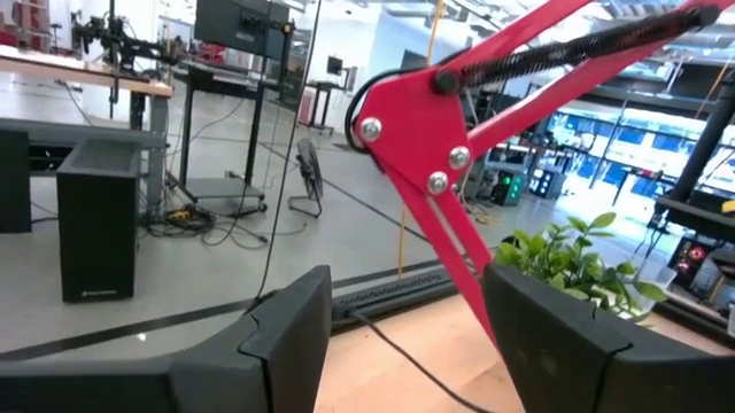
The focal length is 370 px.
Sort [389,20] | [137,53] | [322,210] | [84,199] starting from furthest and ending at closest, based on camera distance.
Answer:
[389,20] → [322,210] → [137,53] → [84,199]

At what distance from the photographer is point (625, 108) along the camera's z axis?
428.0 cm

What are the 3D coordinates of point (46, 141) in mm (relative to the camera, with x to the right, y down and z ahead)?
(-1574, -334, 1786)

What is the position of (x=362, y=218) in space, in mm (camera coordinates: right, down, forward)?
(-71, 70, 3205)

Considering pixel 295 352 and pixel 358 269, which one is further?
pixel 358 269

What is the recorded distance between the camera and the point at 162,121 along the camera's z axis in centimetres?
217.2

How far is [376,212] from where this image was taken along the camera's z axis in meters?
3.47

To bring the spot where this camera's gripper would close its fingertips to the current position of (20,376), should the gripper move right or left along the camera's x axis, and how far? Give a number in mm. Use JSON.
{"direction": "left", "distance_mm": 43}

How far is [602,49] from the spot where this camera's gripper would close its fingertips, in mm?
124

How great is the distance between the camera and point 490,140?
164mm

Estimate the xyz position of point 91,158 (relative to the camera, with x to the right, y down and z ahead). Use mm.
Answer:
(-1138, -210, 1499)

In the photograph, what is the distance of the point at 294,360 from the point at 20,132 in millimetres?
2263

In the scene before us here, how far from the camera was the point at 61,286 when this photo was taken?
154.5cm

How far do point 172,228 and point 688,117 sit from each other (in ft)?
16.64

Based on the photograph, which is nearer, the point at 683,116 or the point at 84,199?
the point at 84,199

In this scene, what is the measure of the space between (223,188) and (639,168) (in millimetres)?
4415

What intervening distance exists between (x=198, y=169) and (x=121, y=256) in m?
1.83

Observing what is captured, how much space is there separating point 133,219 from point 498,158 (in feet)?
13.99

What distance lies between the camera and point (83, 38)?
2069 mm

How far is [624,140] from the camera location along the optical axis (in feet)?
14.12

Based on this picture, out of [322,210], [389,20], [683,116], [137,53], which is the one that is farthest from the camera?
[389,20]

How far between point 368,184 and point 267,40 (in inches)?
85.54

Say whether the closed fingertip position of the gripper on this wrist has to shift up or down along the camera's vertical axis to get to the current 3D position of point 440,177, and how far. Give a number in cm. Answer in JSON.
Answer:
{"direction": "up", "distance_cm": 3.3}

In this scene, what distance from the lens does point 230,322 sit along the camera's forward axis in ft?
5.23

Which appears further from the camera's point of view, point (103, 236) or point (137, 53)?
point (137, 53)

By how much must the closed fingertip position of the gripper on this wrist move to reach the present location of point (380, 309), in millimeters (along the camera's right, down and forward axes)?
(1, 89, 298)

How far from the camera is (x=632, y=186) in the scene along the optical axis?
4.23m
